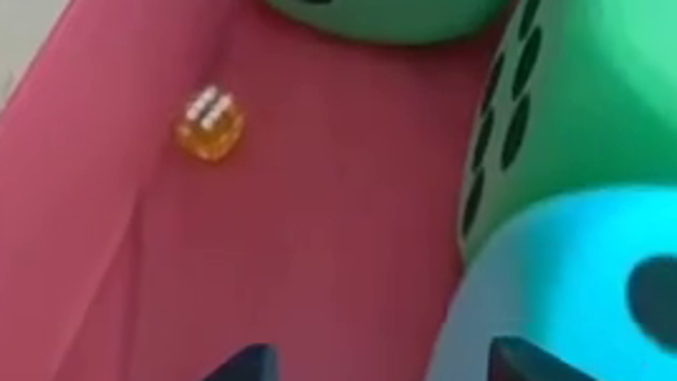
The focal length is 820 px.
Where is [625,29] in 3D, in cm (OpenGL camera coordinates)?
(5.4, 3.1, -16.0)

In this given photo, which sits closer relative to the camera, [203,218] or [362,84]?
[203,218]

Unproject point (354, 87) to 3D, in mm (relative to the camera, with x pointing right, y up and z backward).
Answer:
(5, 30, -246)

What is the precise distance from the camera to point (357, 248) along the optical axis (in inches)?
8.56

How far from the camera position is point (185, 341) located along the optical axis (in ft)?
0.645

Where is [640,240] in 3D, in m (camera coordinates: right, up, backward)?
(0.048, -0.008, -0.133)

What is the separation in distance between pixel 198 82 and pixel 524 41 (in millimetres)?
96

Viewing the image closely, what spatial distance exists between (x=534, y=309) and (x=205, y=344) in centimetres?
9.5

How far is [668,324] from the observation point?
0.125 meters

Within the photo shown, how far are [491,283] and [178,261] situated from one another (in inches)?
3.58

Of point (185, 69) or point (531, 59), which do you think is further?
point (185, 69)

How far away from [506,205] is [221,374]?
0.308ft

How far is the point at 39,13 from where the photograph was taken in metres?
0.247

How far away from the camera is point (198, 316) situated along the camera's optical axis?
0.659 feet

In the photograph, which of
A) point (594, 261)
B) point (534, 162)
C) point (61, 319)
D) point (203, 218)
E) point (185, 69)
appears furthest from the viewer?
point (185, 69)

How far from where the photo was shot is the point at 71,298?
7.63 inches

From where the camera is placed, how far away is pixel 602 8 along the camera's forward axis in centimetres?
16.4

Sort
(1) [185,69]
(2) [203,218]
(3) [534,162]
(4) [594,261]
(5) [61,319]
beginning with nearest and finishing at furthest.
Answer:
(4) [594,261]
(3) [534,162]
(5) [61,319]
(2) [203,218]
(1) [185,69]

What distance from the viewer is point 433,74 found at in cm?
25.3

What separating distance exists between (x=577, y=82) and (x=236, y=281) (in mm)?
96

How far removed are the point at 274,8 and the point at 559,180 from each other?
0.130 m

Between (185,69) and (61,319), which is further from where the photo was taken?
(185,69)

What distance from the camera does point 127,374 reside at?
0.625 feet
